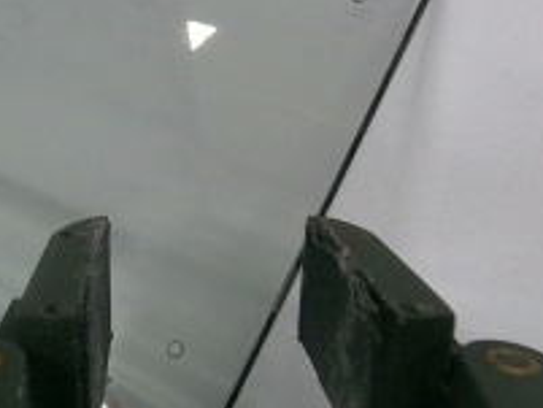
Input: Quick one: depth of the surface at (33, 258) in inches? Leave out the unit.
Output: 6.0
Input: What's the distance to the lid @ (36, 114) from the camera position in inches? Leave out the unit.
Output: 6.4
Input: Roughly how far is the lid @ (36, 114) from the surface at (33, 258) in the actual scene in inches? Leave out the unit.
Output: 1.6
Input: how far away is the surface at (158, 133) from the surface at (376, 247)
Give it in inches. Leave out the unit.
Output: 3.2
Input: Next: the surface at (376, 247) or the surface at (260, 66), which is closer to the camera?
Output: surface at (376, 247)
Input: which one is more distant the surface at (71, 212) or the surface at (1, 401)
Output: surface at (71, 212)
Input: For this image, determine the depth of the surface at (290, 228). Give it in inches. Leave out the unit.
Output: 5.6
